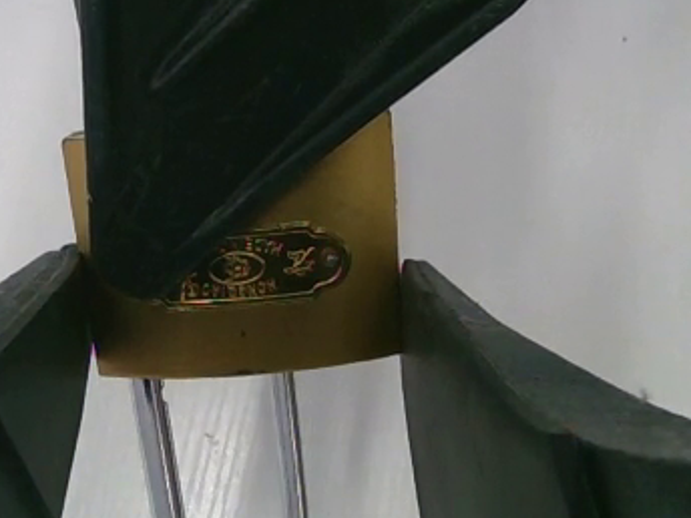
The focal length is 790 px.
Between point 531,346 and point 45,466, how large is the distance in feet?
0.24

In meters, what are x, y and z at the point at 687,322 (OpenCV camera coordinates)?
(0.125, 0.023, 0.304)

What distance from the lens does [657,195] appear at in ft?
1.04

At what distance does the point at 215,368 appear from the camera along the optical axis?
137 millimetres

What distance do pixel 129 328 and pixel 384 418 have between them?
0.17m

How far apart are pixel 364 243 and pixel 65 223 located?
0.693 ft

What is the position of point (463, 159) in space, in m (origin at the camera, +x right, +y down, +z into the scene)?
(0.047, -0.040, 0.319)

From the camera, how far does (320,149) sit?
0.373ft

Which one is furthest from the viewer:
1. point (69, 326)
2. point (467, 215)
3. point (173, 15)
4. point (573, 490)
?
point (467, 215)

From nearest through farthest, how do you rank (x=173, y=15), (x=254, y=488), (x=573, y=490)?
(x=573, y=490)
(x=173, y=15)
(x=254, y=488)

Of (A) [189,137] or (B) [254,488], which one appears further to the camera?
(B) [254,488]

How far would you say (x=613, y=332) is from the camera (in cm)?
30.2

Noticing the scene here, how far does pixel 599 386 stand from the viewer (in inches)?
3.59

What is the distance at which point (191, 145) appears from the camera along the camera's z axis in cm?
11.3

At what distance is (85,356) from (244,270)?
0.115ft

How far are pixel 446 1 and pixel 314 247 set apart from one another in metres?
0.05

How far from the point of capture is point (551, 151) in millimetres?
320

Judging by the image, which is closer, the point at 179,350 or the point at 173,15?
the point at 173,15

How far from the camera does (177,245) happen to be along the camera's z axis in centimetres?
12.0

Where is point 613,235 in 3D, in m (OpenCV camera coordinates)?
(0.102, -0.009, 0.312)

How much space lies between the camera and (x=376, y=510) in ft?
0.94

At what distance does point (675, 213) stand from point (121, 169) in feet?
0.84

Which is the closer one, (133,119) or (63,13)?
(133,119)
